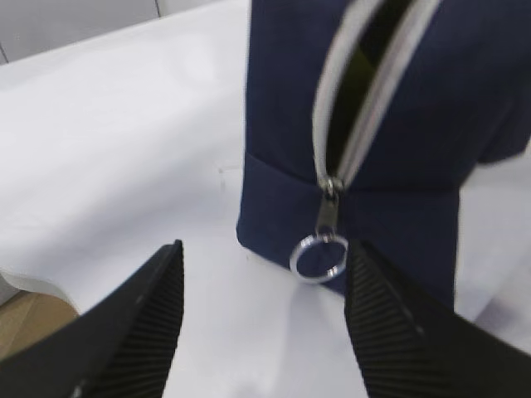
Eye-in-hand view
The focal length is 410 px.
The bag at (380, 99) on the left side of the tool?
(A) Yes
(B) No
B
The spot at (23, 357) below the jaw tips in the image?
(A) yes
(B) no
A
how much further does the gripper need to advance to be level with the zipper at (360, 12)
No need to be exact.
3cm
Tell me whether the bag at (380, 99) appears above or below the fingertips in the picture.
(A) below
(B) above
B
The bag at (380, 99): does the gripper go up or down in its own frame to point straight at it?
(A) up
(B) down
A
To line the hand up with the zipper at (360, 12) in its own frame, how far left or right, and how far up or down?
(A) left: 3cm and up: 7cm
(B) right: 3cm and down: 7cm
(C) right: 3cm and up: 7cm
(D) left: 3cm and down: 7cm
C
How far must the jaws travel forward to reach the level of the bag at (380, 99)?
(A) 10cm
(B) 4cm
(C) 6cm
B
